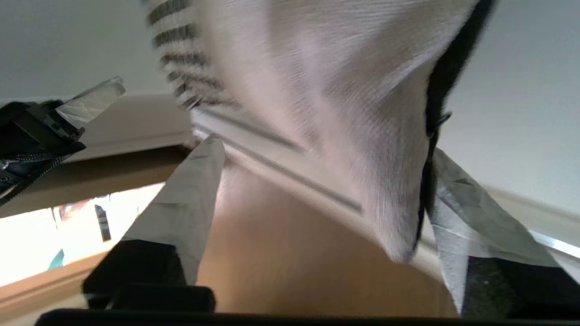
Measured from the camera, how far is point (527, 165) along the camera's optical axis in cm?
20.1

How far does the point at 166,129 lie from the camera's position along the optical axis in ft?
2.008

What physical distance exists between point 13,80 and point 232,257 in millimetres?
590

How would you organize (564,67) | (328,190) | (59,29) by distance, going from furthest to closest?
(59,29) > (328,190) > (564,67)

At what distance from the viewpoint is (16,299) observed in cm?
129.2

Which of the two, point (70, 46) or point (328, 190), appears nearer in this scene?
point (328, 190)

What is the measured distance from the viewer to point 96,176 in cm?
66.3

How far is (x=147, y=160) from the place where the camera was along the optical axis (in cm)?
74.8

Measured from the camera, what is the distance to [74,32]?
457mm

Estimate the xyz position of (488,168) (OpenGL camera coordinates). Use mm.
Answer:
(150, -3, -221)

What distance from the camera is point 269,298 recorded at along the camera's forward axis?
0.689 meters

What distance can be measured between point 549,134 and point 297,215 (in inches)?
15.72

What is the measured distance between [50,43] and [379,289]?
2.039 ft

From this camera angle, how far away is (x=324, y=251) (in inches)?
19.76

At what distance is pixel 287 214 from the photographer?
22.01 inches

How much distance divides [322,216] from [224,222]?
0.400m

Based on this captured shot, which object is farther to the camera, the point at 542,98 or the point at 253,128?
the point at 253,128

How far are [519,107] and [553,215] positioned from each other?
0.253ft

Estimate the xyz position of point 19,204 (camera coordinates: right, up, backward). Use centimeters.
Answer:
(-54.8, -8.2, -58.2)

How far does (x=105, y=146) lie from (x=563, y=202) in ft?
2.107

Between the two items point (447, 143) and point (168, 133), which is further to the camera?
point (168, 133)

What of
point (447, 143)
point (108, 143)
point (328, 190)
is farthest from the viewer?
point (108, 143)

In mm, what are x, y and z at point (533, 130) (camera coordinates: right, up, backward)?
(161, 22, -192)
